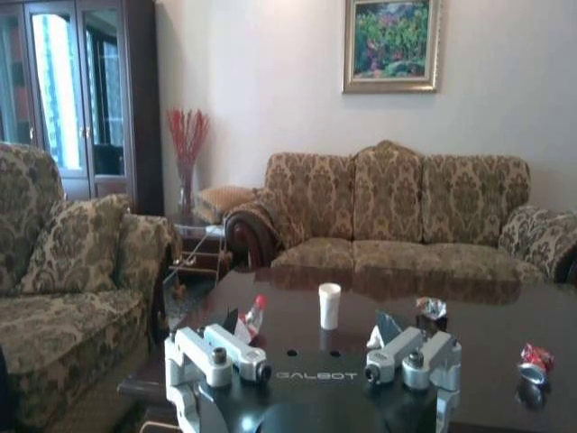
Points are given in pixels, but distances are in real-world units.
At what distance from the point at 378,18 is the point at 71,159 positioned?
289.8 centimetres

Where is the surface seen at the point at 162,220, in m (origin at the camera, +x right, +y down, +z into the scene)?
(-0.683, 0.012, 1.552)

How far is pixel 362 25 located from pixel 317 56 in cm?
42.2

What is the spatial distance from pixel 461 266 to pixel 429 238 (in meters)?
0.53

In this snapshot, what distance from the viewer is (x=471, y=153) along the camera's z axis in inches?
97.68

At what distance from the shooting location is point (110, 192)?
8.469ft

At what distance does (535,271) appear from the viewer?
1.65 meters

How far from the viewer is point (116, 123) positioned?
2582 mm

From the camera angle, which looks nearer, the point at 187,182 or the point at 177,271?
the point at 177,271

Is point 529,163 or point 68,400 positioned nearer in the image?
point 68,400

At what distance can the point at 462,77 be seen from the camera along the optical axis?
2.44 m

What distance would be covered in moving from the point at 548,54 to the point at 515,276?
5.302ft

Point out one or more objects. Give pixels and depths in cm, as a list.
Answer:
- bottle (253, 317): 87.2 cm
- cup (331, 306): 90.4 cm

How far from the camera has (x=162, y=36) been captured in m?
2.82

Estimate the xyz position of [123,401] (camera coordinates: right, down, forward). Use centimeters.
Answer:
(-73.4, 60.8, 127.4)

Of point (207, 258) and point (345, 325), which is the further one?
point (207, 258)

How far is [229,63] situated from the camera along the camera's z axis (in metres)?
2.74

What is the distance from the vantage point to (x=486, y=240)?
7.070 feet
